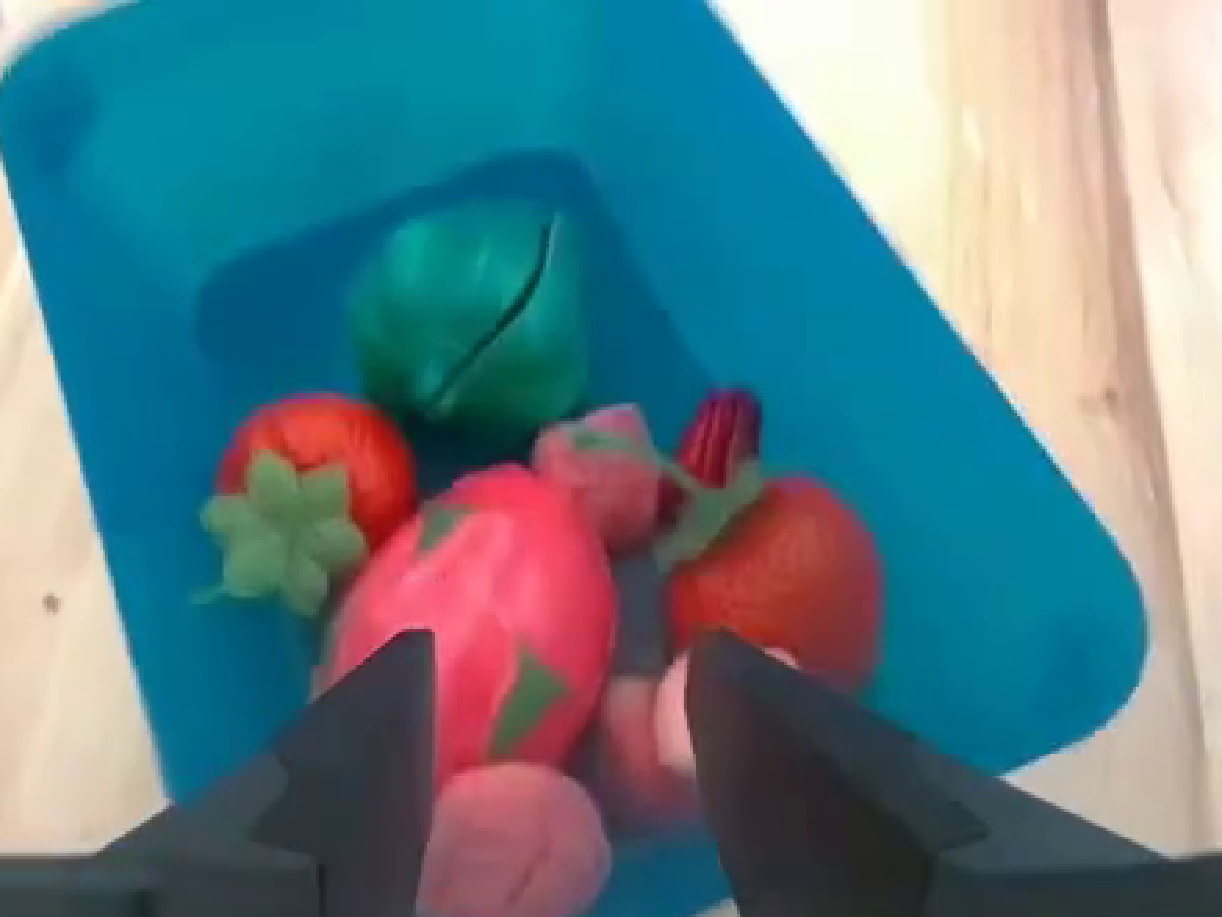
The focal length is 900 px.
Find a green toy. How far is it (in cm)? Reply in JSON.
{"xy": [469, 289], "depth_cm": 16.9}
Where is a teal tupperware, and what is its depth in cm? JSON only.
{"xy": [234, 134], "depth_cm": 20.0}
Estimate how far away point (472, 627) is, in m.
0.135
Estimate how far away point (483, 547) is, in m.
0.142
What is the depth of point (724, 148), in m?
0.167
